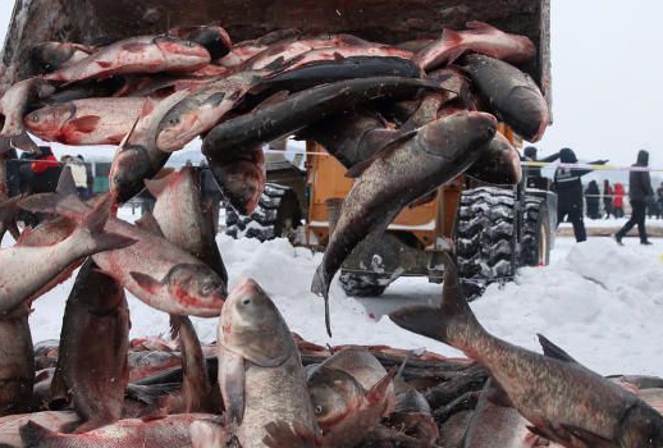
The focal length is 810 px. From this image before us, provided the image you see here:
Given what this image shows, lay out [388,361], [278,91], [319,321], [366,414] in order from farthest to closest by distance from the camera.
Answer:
[319,321] > [388,361] > [278,91] > [366,414]

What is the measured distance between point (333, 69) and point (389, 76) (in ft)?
0.67

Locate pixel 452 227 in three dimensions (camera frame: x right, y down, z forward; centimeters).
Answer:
(139, 4, 942)

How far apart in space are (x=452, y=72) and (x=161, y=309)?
57.0 inches

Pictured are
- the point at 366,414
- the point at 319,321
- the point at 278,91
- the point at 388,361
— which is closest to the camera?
the point at 366,414

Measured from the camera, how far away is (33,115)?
3.33 m

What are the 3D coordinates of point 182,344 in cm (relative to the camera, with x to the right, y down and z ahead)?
(-60, 49, 323)

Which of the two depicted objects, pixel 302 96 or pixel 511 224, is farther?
pixel 511 224

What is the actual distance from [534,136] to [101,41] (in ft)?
8.20

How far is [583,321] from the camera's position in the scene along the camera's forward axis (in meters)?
7.62

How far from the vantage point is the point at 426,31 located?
4.33 metres

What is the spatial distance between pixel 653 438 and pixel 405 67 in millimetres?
1470

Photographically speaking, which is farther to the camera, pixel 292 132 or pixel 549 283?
pixel 549 283

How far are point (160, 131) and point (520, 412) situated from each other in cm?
160

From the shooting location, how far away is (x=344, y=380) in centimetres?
286

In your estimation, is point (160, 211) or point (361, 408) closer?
point (361, 408)

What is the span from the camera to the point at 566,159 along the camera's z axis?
61.2 ft

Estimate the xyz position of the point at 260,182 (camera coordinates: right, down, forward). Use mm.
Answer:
(-271, -157, 3073)

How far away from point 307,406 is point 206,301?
55 cm

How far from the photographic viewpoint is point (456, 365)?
13.2 feet

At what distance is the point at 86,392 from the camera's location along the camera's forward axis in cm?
304

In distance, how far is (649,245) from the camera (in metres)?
20.1

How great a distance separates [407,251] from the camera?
9.05 m
